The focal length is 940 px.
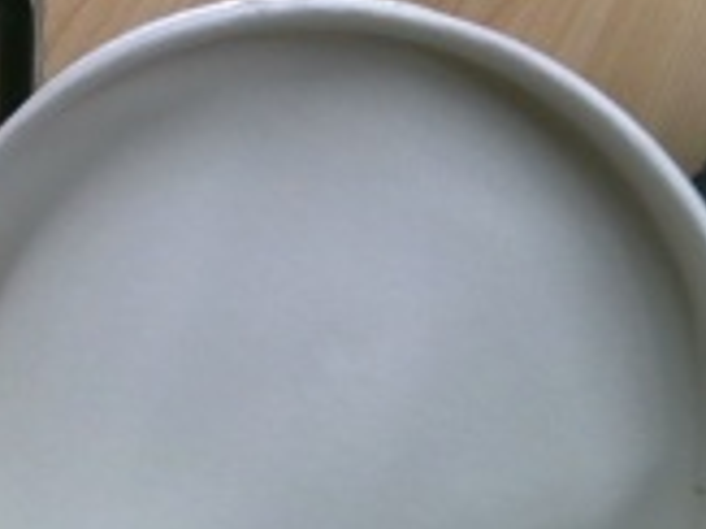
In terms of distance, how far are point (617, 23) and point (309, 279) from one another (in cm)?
35.6

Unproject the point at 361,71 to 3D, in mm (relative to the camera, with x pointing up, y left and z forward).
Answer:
(14, 0, 71)

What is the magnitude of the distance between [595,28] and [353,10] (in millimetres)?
347

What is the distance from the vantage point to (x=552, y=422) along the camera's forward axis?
0.253ft

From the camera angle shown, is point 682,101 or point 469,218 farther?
point 682,101

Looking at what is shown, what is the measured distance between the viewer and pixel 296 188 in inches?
2.84

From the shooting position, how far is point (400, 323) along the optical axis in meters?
0.075

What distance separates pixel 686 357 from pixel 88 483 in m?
0.047

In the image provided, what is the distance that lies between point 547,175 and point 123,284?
0.110 feet

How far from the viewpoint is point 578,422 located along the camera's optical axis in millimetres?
77

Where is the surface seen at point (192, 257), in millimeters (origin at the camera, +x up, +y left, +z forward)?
(1, 13, 72)

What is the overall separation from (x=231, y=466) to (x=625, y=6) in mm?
374

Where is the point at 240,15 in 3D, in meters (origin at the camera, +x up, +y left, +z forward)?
(0.018, 0.008, 0.067)

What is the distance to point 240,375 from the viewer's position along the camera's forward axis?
2.90 inches

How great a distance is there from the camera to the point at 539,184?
0.244 ft

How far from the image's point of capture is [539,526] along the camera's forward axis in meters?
0.078

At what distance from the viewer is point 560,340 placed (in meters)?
0.076

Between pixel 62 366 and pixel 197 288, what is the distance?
0.49 inches

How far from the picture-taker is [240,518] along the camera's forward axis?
75mm

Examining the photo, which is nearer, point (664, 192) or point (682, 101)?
point (664, 192)
